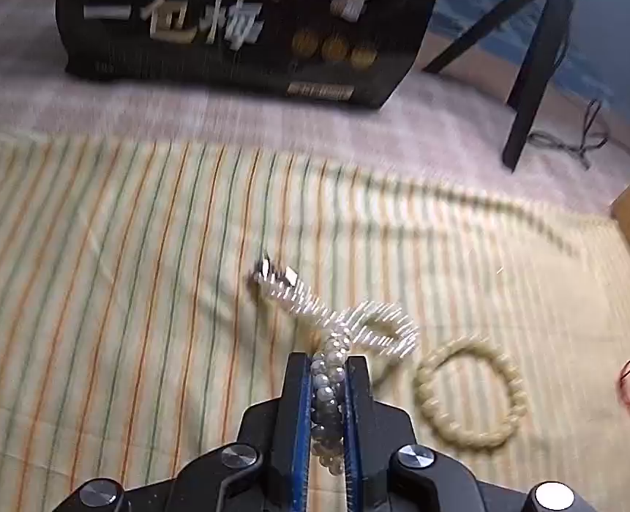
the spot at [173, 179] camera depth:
22 cm
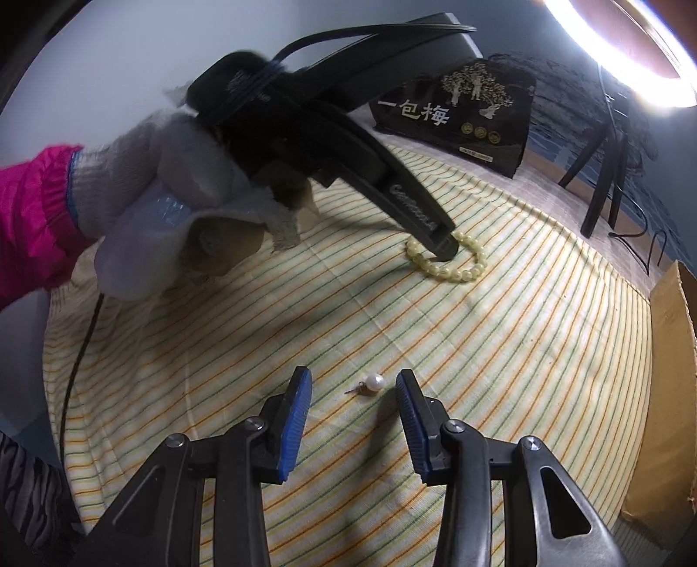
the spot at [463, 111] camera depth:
26 cm
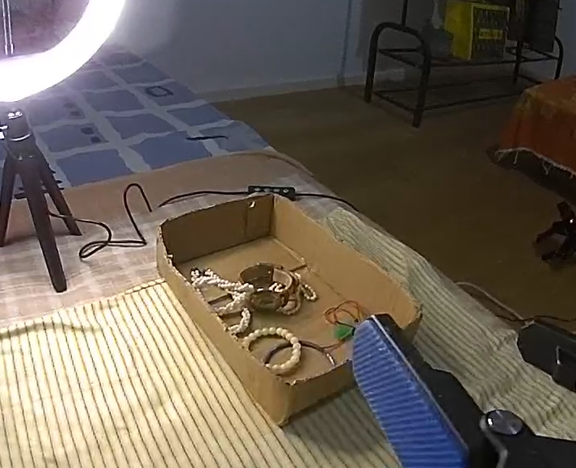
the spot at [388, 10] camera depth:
235 cm
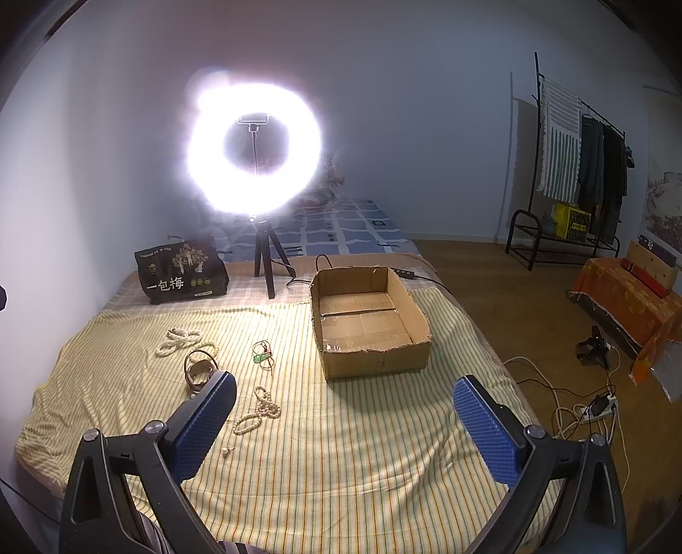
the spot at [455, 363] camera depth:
41 cm
